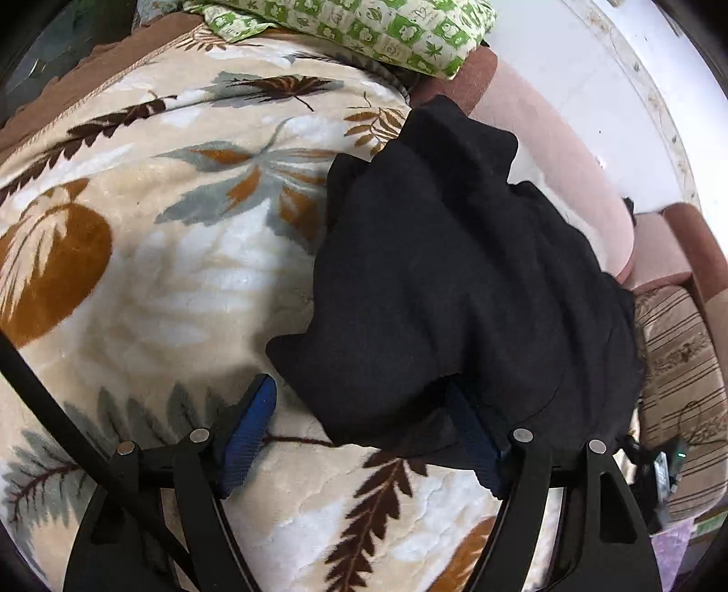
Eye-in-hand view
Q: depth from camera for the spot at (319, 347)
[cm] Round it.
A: Approx. 10 cm
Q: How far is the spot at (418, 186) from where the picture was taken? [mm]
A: Approx. 136 mm
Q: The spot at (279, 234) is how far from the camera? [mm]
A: Approx. 166 mm
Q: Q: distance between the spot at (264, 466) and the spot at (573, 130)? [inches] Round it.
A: Approx. 30 in
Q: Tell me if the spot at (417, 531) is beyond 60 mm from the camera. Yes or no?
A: Yes
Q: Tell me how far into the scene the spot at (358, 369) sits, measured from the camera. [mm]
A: Approx. 98 mm
